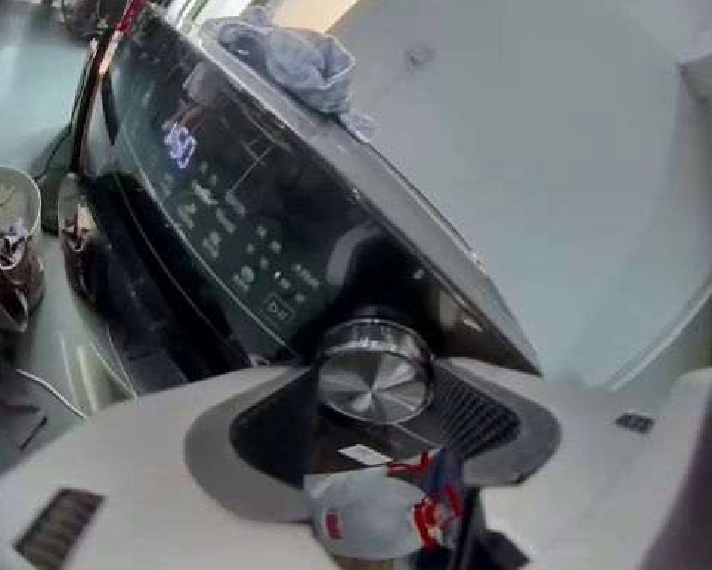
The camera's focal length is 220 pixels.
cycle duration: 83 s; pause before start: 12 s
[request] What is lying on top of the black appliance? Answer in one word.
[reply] Cloth
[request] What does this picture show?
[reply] A tilted wrist-camera view shows a dark appliance with a lit display and a silver knob, with a pale gripper in front of it.
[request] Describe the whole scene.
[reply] A glossy black appliance with a lit display, a control panel and a round metal knob fills the middle of a tilted view, with a crumpled cloth lying on it. Pale gripper parts stretch across the bottom, near a clear and white package with red markings. A container stands on a light surface at the left, and a pale wall is behind.
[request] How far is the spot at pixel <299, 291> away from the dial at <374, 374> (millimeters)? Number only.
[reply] 61
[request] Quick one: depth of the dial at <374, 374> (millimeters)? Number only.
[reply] 121
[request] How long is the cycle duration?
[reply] 83 s
